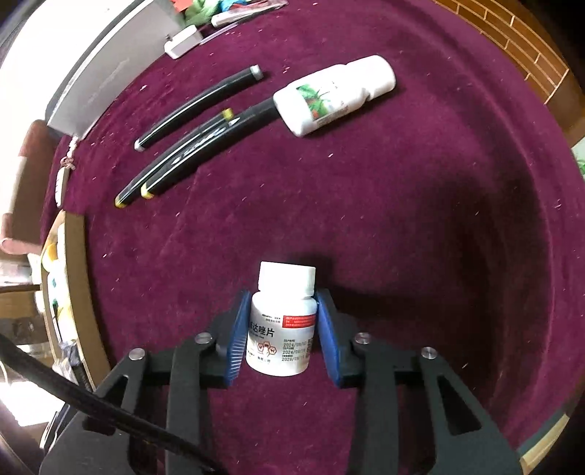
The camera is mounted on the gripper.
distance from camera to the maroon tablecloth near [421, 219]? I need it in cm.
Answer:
11.2
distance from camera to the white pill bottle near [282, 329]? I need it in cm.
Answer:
9.7
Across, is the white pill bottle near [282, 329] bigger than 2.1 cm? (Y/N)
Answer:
Y
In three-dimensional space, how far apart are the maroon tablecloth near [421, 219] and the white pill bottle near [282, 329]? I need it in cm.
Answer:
9.7
